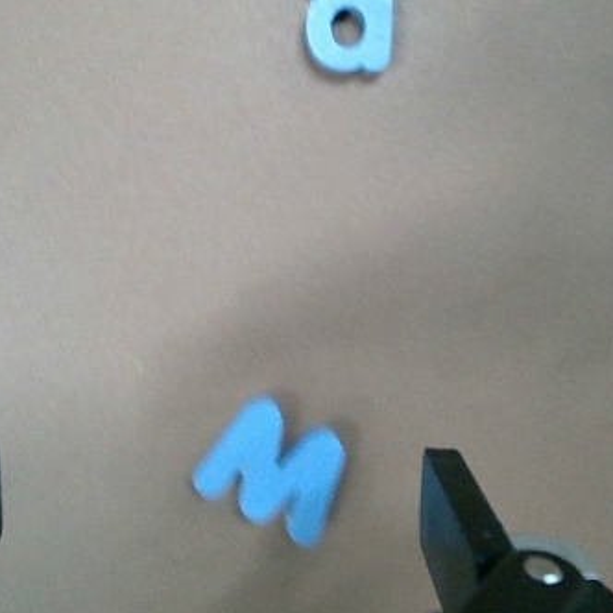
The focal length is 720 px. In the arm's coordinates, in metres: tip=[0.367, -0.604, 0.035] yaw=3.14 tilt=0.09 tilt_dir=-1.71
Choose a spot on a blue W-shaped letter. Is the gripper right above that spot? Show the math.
Blue W-shaped letter: at (298, 482)
Going straight down, the gripper lands at: (218, 435)
Gap right in the picture ≈ 0.022 m
Gap up in the picture ≈ -0.014 m
Picture right, in the arm's axes = (cos(yaw), sin(yaw)) = (cos(3.14), sin(3.14)) = (-1.000, 0.002)
Picture up, in the arm's axes = (-sin(yaw), cos(yaw)) = (-0.002, -1.000)
Move = gap right * picture right + gap up * picture up = 0.022 * (-1.000, 0.002) + (-0.014) * (-0.002, -1.000) = (-0.022, 0.014) m
Goal = tip + move = (0.367, -0.604) + (-0.022, 0.014) = (0.345, -0.590) m
Distance to move = sqrt((-0.022)^2 + 0.014^2) = 0.026 m
Lined up (within 0.02 m)? 0.026 >= 0.02, so no
